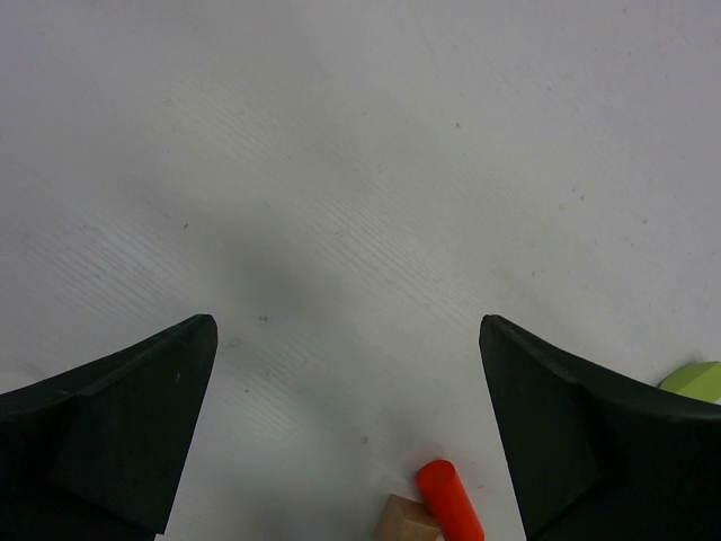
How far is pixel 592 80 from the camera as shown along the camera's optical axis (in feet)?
0.888

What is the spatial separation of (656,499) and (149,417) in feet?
0.338

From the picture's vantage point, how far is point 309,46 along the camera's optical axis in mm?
228

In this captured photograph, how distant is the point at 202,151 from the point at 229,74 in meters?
0.041

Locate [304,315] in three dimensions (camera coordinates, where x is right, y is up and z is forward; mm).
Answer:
(-34, -22, 239)

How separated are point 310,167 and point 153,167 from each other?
7.7cm

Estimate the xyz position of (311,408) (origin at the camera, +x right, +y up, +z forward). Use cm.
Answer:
(-3.1, -7.5, 24.5)

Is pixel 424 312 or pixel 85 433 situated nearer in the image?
pixel 85 433

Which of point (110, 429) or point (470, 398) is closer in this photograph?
point (110, 429)

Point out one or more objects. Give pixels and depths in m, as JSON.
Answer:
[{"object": "tan block", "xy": [408, 521], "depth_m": 0.240}, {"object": "red cylinder", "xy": [448, 505], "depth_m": 0.249}, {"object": "lime green block", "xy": [693, 380], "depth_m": 0.293}]

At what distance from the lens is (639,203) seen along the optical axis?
28.7 centimetres

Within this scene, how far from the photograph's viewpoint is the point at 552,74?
264 millimetres

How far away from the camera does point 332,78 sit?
0.763ft

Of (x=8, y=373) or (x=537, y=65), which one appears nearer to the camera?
(x=8, y=373)

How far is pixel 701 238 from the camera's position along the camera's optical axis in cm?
30.2

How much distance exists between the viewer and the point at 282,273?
0.234 metres

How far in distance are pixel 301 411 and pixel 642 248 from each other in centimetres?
24.5

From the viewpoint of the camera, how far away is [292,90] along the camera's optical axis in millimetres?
228
